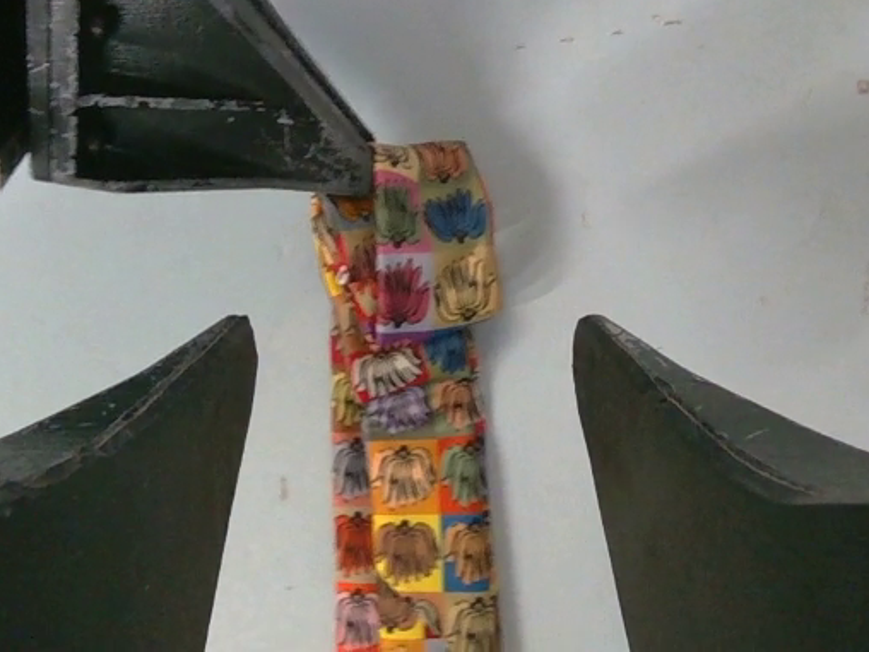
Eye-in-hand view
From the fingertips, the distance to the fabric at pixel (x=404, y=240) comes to 5.5 centimetres.
